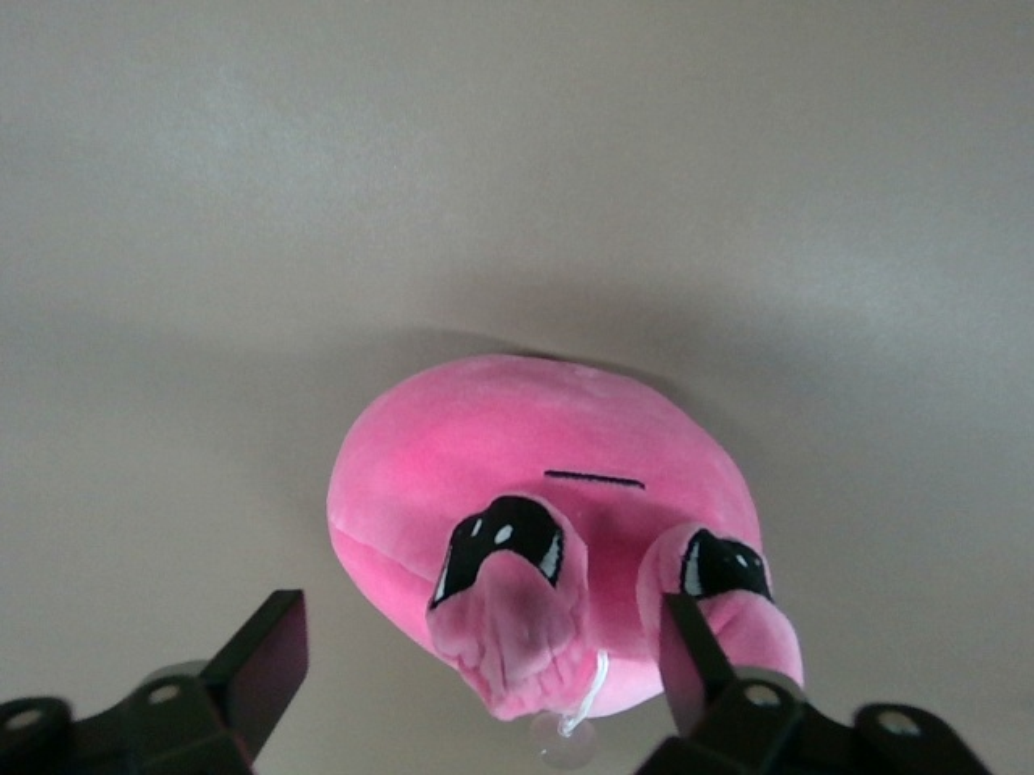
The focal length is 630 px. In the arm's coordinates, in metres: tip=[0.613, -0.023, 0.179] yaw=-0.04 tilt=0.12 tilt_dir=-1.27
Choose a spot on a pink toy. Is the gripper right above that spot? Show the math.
Pink toy: pixel (519, 501)
Where the gripper would land: (483, 613)
Error right in the picture ≈ 0.012 m
Error up in the picture ≈ 0.024 m
Picture right, in the arm's axes = (cos(yaw), sin(yaw)) = (cos(-0.04), sin(-0.04)) = (0.999, -0.040)
Picture up, in the arm's axes = (-sin(yaw), cos(yaw)) = (0.040, 0.999)
Move = error right × picture right + error up × picture up = 0.012 × (0.999, -0.040) + 0.024 × (0.040, 0.999) = (0.013, 0.023) m
New position = tip + move = (0.613, -0.023) + (0.013, 0.023) = (0.626, 0.000) m
Distance to move = √(0.013² + 0.023²) = 0.026 m
Lined up (within 0.02 m)? 0.026 ≥ 0.02, so no
